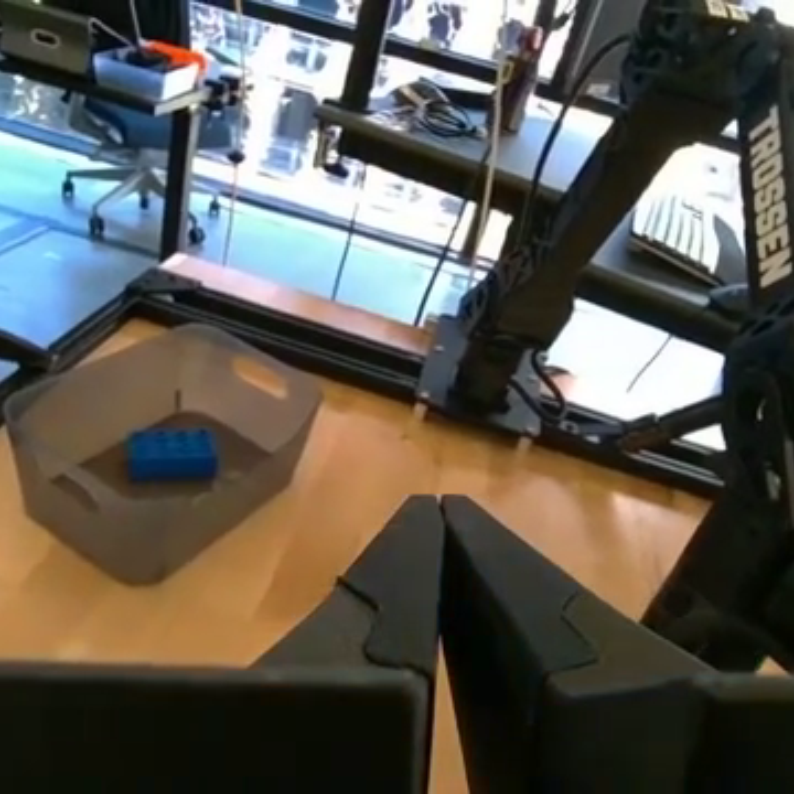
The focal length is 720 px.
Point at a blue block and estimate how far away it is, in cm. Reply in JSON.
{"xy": [168, 453], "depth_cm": 55.1}
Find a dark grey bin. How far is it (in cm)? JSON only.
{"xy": [186, 378], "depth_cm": 63.0}
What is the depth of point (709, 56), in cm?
40.4
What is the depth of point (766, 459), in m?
0.324
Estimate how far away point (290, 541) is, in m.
0.546
